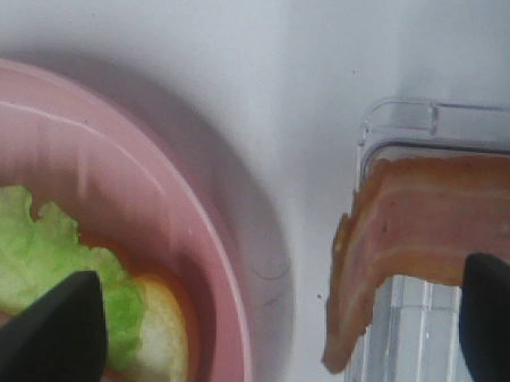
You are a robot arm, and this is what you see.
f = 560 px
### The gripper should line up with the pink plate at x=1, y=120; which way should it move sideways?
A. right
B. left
B.

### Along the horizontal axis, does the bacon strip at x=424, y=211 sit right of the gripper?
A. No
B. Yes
B.

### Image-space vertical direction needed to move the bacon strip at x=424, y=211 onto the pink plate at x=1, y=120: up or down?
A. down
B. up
B.

